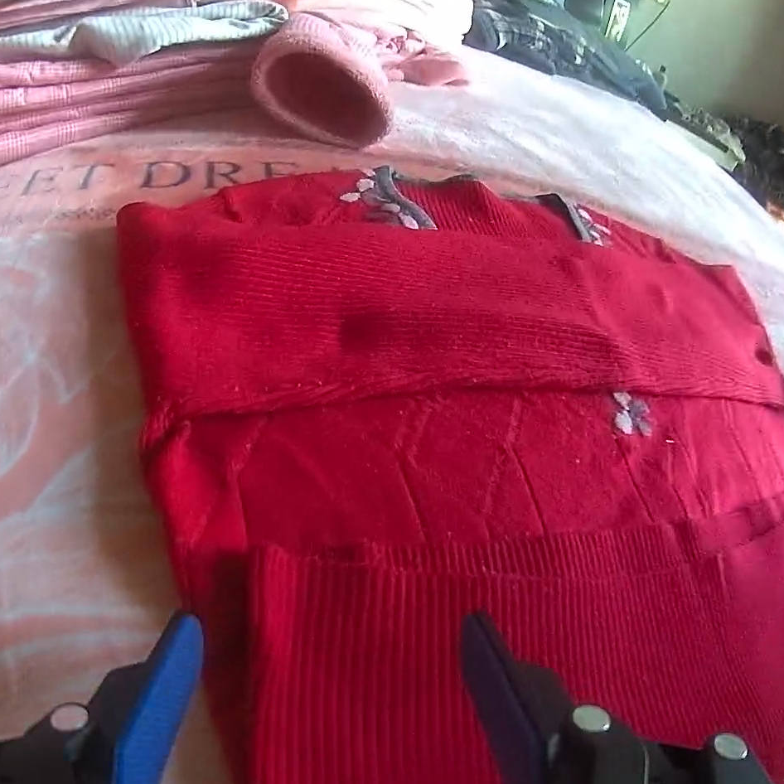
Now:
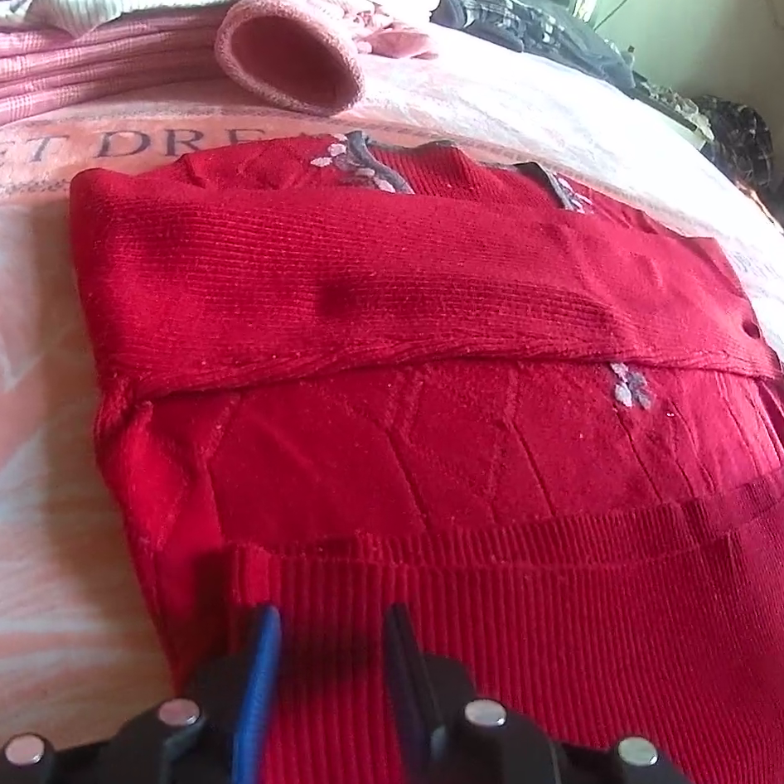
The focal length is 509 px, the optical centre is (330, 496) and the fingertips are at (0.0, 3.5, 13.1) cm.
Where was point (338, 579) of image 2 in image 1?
[345, 581]
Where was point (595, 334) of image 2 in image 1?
[599, 364]
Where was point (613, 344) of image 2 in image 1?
[616, 374]
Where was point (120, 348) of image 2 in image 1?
[163, 374]
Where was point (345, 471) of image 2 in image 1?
[356, 488]
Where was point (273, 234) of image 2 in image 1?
[301, 271]
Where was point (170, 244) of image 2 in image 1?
[208, 278]
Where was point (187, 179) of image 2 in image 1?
[225, 213]
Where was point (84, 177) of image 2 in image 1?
[131, 211]
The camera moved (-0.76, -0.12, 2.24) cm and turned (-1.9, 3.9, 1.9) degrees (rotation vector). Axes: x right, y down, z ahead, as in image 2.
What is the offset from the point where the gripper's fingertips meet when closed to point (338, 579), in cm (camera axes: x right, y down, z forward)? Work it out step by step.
Match in image 1: (345, 581)
Lens distortion: small
Corrected for the turn = (345, 581) rotated by (1.9, -3.9, -1.9) degrees = (313, 564)
Parallax in x = 313 - 338 = -25 px
Pixels from centre = 313 - 330 = -17 px
Depth = (focal length * move right - pixels from centre * move ahead) / parallax = (509 * (-0.76) - (-17) * 2.24) / (-25) = (-386.84 - (-38.08)) / (-25) = -348.76 / (-25) = 14.0 cm
Right of the camera = (x - centre x) * depth / focal length = (338 - 330) * 14.0 / 509 = 0.2 cm
Down from the camera = (y - centre y) * depth / focal length = (579 - 496) * 14.0 / 509 = 2.3 cm
From the fingertips = (right, down, depth) - fingertips = (0.2, 2.3, 14.0) - (0.0, 3.5, 13.1) = (0.2, -1.2, 0.9) cm
Between the fingers? maybe
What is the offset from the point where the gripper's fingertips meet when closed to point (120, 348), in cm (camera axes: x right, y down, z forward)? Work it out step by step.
Match in image 1: (163, 374)
Lens distortion: too large to triangulate
Estimated depth ~ 14.9 cm
Right of the camera ~ -6.8 cm
Down from the camera ~ -4.8 cm
From the fingertips = (right, down, depth) - fingertips = (-6.8, -4.8, 14.9) - (0.0, 3.5, 13.1) = (-6.8, -8.3, 1.8) cm
Between the fingers? no
